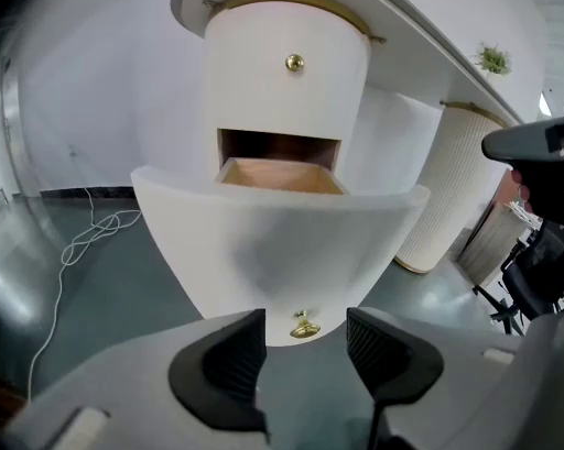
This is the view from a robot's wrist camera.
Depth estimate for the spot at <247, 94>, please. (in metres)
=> About 0.236 m.
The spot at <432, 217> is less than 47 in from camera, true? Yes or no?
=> Yes
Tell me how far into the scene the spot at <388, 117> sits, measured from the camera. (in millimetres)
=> I'd say 637 mm.
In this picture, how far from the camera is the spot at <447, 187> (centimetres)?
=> Close to 43.1 cm.
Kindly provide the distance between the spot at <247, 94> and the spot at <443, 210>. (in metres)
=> roughly 0.738 m
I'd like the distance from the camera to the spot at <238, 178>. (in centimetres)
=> 38.4 cm from the camera.
